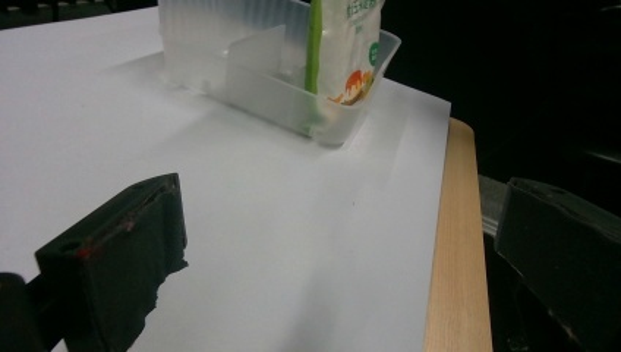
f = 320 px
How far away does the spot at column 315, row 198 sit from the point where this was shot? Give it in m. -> Approx. 0.263 metres.
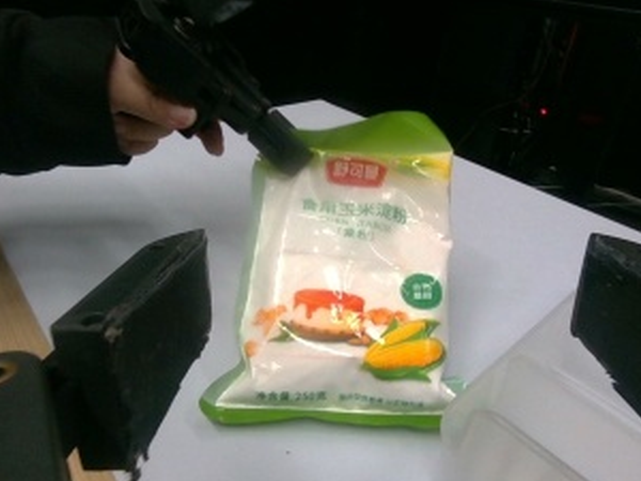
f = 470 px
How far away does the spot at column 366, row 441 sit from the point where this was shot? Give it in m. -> Approx. 0.247 metres.
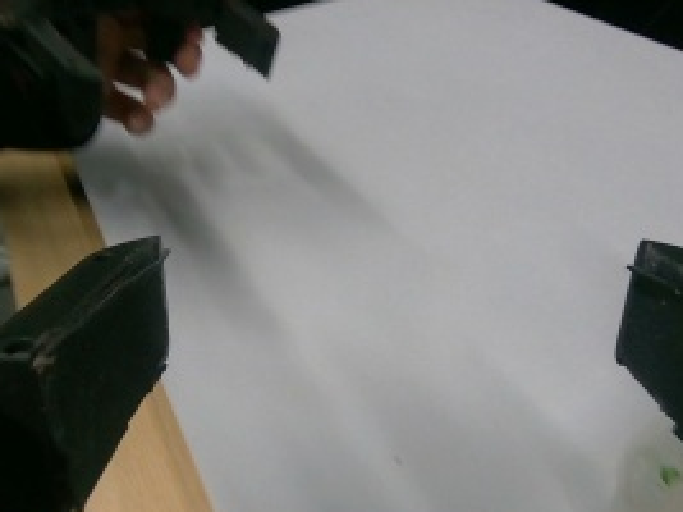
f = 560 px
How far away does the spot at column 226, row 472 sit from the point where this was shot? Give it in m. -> Approx. 0.224 metres.
